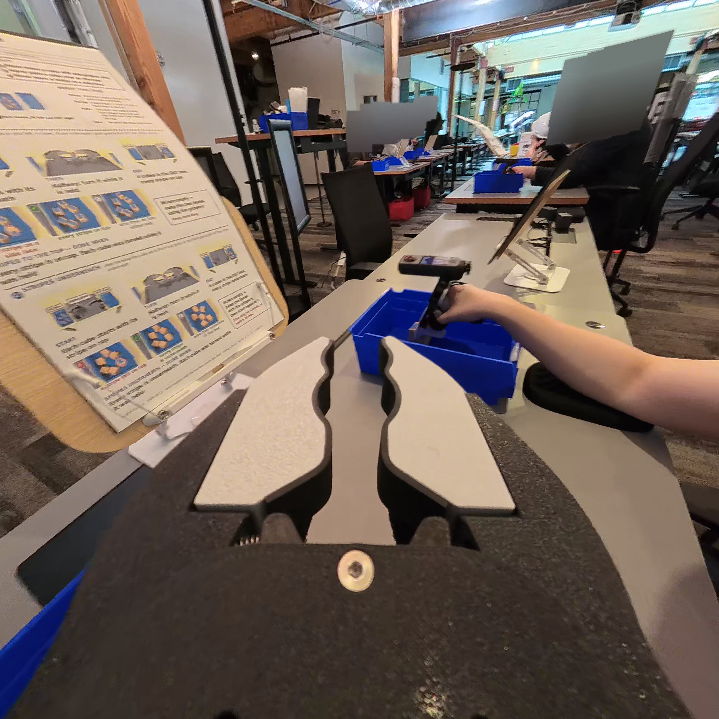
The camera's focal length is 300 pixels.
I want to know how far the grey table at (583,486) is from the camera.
396 millimetres.
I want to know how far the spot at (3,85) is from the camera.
313 millimetres.
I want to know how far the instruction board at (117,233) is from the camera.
343 millimetres.
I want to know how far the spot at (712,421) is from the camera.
377 millimetres.
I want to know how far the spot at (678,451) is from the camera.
1231 millimetres.
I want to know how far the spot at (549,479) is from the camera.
69 millimetres.
